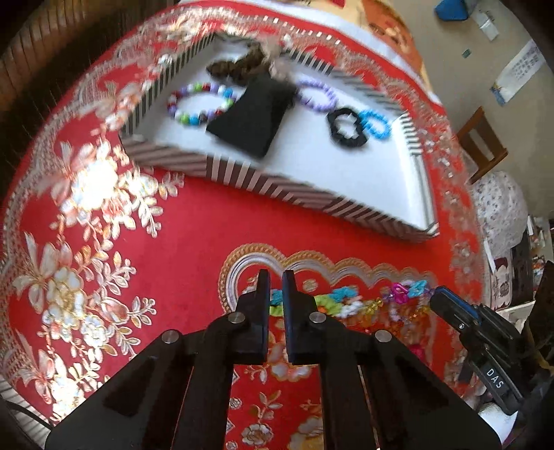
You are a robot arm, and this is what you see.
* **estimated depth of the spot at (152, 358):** 55mm
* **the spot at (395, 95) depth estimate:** 342mm
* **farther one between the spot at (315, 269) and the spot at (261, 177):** The spot at (315, 269)
